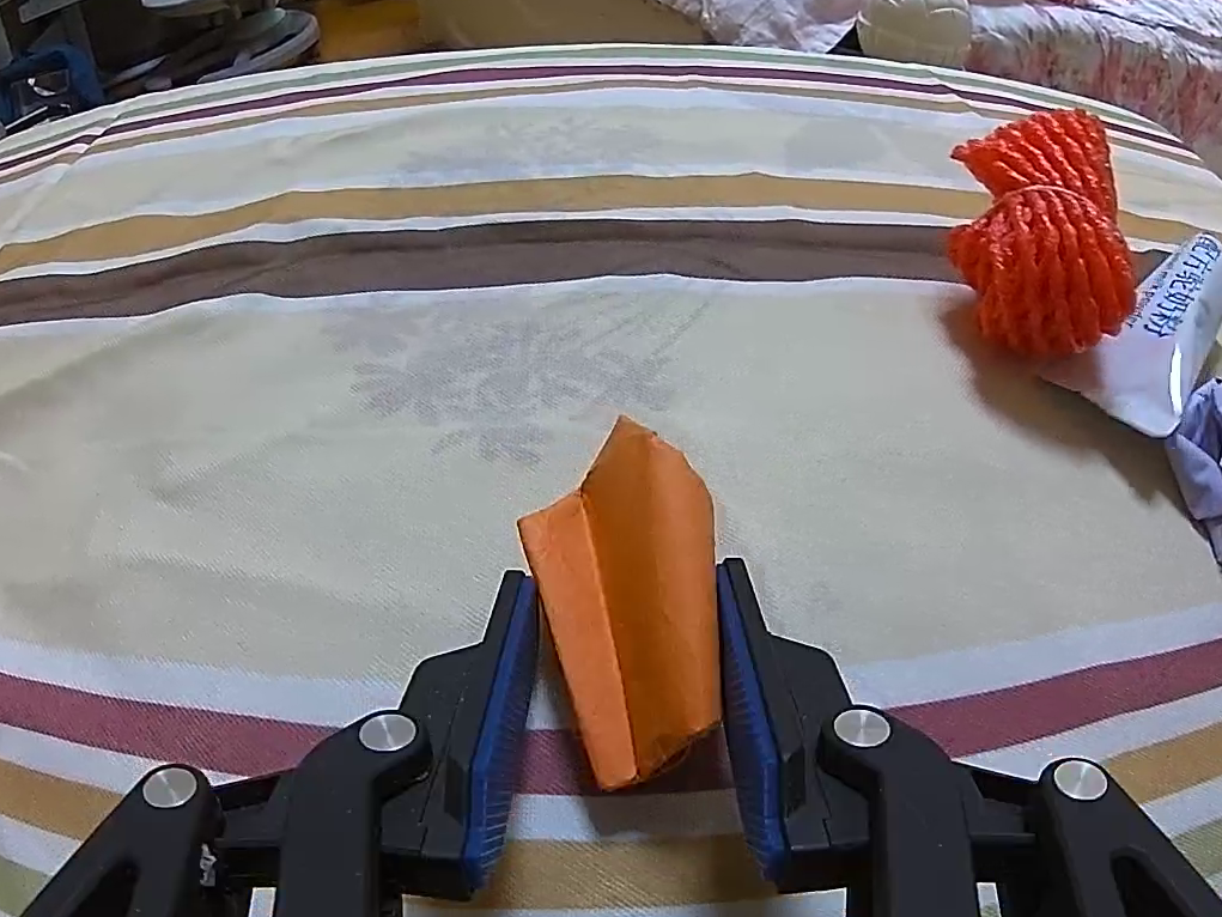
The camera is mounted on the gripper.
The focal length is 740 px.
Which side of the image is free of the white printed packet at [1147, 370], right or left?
Left
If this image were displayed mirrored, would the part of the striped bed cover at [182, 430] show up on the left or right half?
Right
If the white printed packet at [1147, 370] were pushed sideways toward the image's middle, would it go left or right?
Left
